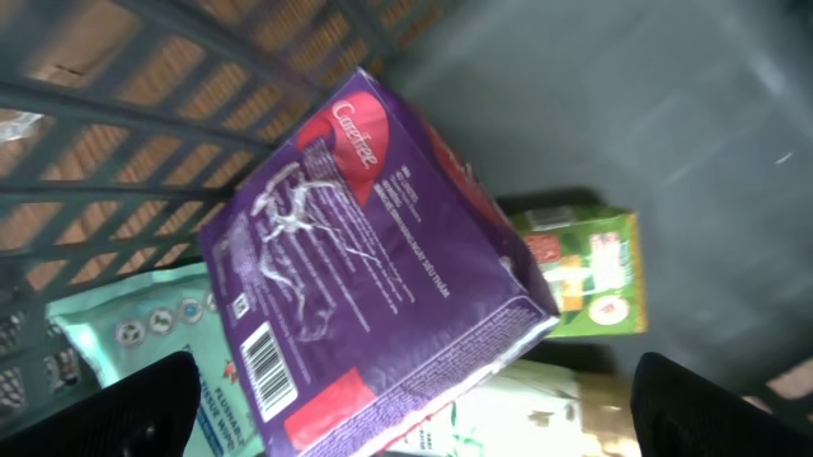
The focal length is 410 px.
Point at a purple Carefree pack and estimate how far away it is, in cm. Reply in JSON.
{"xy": [369, 241], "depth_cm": 14.5}
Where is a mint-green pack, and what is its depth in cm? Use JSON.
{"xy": [127, 324], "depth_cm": 19.6}
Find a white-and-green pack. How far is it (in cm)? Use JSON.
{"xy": [546, 400], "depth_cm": 19.0}
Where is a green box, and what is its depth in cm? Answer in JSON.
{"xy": [597, 273], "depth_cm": 17.3}
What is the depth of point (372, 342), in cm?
13.9
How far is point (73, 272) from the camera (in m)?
0.173
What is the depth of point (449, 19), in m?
0.201
